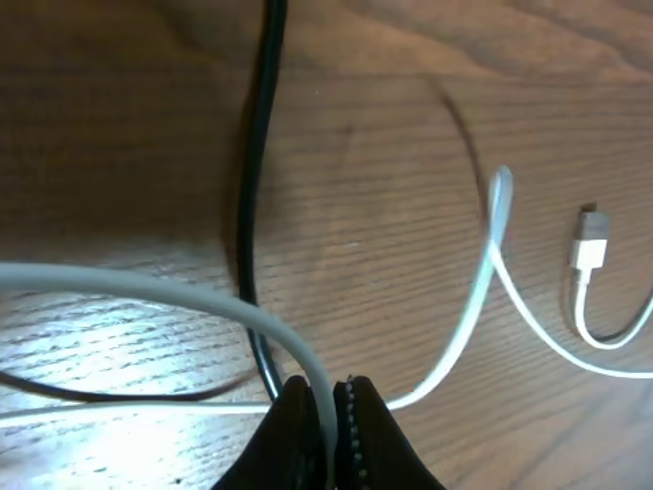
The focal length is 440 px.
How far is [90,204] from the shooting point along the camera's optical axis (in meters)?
0.103

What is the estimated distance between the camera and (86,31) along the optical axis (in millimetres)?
94

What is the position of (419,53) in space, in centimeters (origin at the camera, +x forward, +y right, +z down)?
(13.6, 2.9, -5.9)

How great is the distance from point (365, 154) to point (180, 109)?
5.6 cm

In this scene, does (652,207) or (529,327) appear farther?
(652,207)

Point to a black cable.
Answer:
(249, 204)

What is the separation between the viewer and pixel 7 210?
0.096 metres

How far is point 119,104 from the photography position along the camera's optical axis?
0.330ft

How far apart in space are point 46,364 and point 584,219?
0.215 metres

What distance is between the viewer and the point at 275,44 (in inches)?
4.44

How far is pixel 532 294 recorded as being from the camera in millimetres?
200

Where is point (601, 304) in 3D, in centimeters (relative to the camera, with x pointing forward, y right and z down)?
(23.4, 14.8, 3.2)

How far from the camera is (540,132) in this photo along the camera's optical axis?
0.172m

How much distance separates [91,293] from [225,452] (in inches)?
2.74

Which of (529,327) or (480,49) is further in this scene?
(529,327)

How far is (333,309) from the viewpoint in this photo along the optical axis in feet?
0.484

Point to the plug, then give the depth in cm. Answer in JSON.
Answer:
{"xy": [589, 252], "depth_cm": 21.0}

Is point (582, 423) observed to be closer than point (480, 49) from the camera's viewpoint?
No

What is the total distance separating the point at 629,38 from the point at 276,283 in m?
0.179

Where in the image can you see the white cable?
(489, 259)
